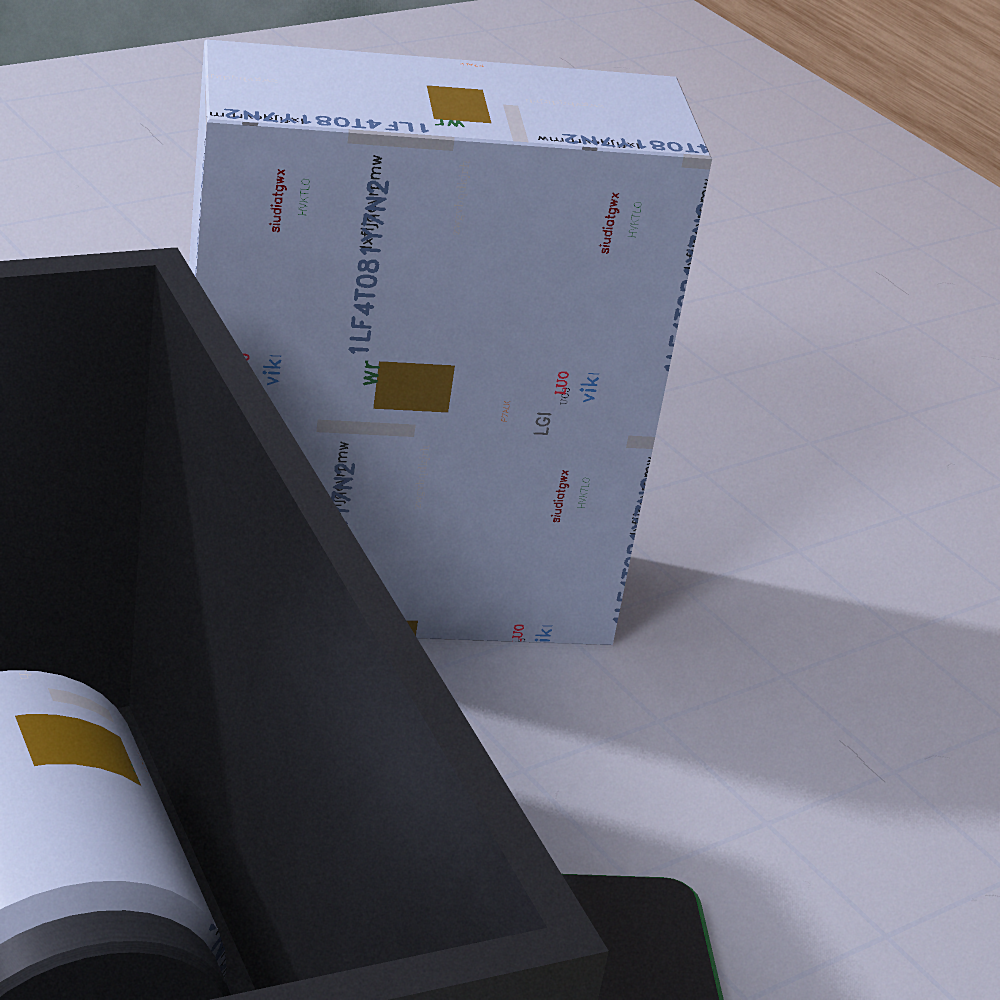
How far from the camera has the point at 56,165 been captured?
3.582 ft

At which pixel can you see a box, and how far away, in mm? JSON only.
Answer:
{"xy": [457, 309], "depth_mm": 750}

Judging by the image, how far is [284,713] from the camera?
61.5 centimetres

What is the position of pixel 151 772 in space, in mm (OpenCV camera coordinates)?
(-112, 88, 744)

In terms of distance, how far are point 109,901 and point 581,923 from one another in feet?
0.51

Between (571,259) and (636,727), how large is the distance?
6.62 inches

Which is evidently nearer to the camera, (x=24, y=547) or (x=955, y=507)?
(x=24, y=547)

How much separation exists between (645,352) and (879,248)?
40.2 centimetres

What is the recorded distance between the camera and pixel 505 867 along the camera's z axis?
0.49 meters

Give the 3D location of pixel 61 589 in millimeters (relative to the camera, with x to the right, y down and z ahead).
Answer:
(-139, 28, 731)

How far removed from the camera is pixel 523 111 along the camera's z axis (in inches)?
29.08

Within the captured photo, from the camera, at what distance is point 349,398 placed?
2.509ft

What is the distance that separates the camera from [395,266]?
73.9cm

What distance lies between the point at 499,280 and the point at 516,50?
0.56 meters

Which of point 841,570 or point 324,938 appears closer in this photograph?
point 324,938

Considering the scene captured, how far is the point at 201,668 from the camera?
26.92 inches

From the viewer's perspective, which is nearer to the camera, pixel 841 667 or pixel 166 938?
pixel 166 938

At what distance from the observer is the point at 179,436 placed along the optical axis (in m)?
0.68
